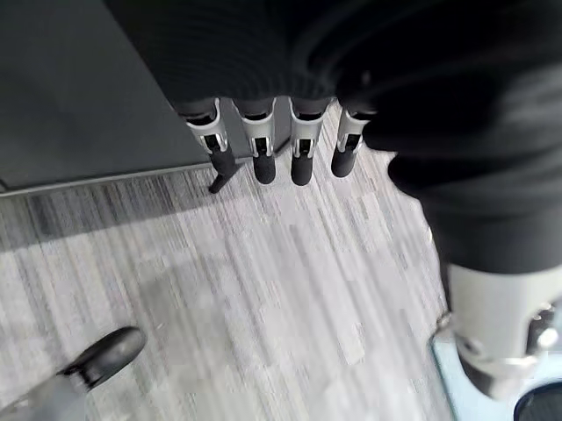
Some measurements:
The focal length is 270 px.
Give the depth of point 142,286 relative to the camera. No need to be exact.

0.58 meters

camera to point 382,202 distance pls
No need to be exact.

1.02 meters

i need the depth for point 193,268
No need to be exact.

0.64 meters

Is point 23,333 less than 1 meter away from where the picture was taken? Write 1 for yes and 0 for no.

1

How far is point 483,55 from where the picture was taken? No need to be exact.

0.05 meters

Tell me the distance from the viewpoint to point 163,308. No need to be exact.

0.59 meters

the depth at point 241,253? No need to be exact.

0.70 meters

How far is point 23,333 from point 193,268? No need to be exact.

0.30 meters

